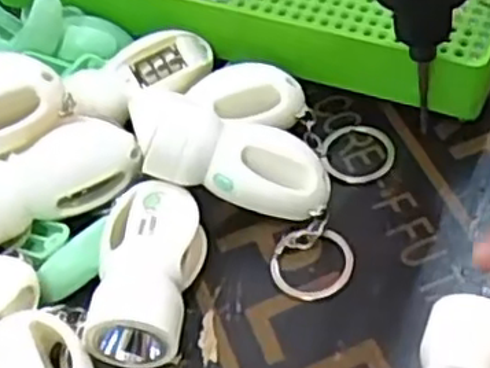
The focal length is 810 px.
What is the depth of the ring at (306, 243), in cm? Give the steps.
Endpoints: (272, 281), (349, 245)
Physical span ≈ 3.1 cm
Span in pixels = sqrt((349 - 272)^2 + (281 - 245)^2) = 85 px
Distance = focal length * physical span / span in pixels = 810 * 3.1 / 85 = 29.5 cm
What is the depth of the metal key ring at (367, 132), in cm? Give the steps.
Endpoints: (317, 151), (396, 151)
Physical span ≈ 3.2 cm
Span in pixels = 396 - 317 = 79 px
Distance = focal length * physical span / span in pixels = 810 * 3.2 / 79 = 32.8 cm
